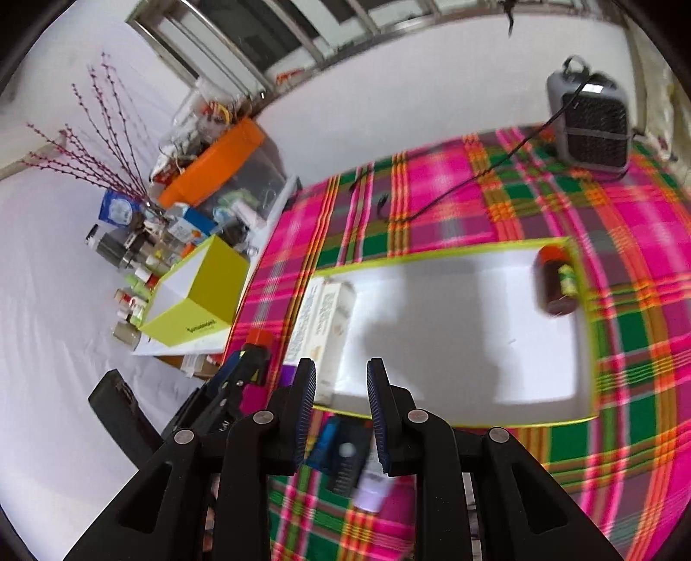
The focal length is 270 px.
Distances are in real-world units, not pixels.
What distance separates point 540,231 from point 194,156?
0.610 meters

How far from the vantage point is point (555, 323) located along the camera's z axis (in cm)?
17.1

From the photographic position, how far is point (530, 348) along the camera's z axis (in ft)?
0.576

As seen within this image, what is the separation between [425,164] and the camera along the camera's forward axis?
378mm

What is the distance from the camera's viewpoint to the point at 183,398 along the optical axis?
2.945ft

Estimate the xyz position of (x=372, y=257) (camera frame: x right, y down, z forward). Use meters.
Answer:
(0.036, -0.049, 0.327)

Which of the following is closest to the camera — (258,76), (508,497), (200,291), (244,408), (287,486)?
(508,497)

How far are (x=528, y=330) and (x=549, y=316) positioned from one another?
25mm

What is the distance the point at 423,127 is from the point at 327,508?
0.694 m

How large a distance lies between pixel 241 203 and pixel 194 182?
120 mm

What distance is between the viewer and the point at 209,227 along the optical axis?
56.9 centimetres

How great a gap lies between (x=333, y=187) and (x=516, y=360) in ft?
1.432

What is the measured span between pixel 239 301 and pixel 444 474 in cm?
45.6

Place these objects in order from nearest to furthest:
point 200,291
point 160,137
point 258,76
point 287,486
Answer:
point 287,486
point 200,291
point 258,76
point 160,137

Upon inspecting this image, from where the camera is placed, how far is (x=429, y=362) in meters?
0.221

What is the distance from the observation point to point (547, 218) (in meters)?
0.220

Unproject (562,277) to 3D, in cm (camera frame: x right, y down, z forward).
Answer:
(17.3, -1.5, 15.8)

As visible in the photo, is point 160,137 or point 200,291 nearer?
point 200,291

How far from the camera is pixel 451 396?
195 mm

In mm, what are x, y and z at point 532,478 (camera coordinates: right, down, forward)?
(52, 51, 47)

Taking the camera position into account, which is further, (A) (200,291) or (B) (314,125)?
(B) (314,125)

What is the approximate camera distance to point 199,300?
0.378 metres

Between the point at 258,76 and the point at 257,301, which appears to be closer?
the point at 257,301
